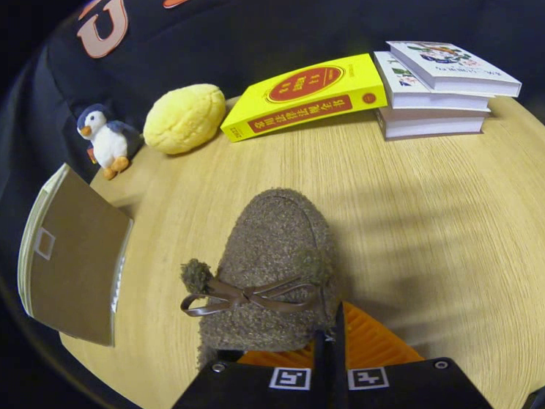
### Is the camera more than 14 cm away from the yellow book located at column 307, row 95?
Yes

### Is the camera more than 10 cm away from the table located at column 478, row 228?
Yes

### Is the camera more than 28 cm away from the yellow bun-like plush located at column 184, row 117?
Yes

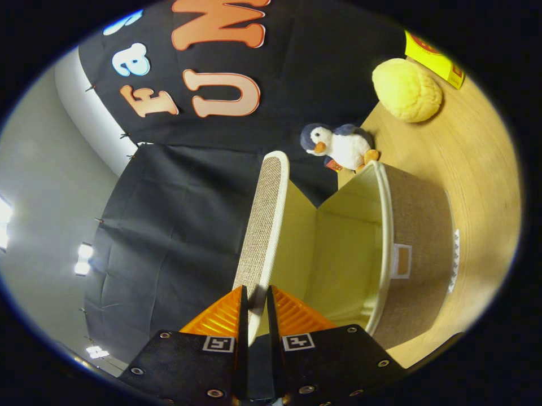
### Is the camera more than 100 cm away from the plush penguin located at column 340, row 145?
No

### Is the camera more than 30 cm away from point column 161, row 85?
Yes

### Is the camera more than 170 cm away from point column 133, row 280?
No

